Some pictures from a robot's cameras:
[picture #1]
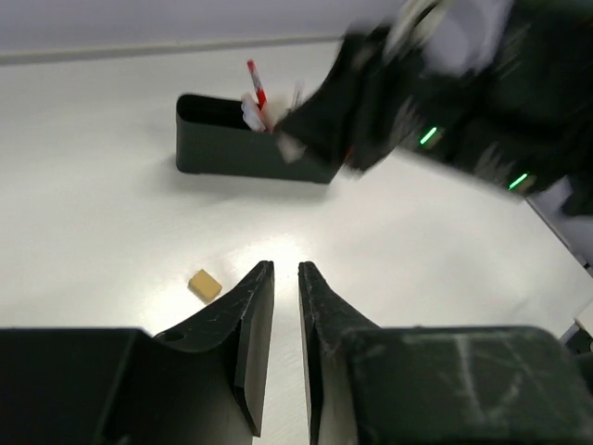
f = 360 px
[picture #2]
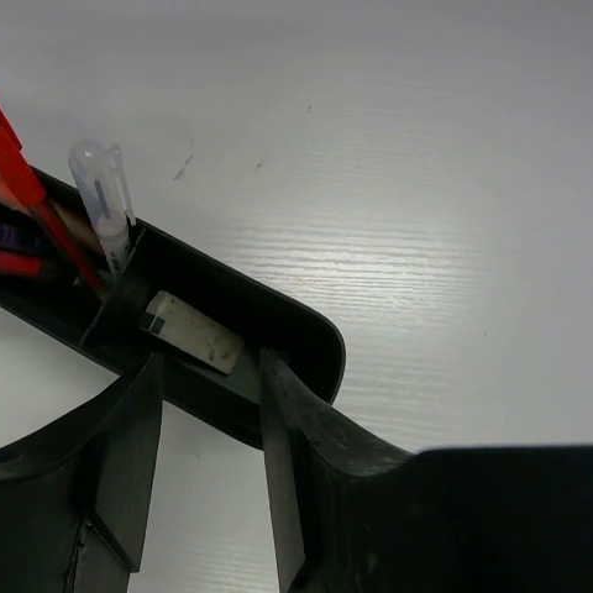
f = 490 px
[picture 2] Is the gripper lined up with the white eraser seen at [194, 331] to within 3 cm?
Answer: no
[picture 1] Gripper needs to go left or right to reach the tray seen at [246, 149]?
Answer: For the tray seen at [246, 149], it's left.
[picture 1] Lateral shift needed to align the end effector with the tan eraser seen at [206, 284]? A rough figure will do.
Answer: Close to 10 cm to the left.
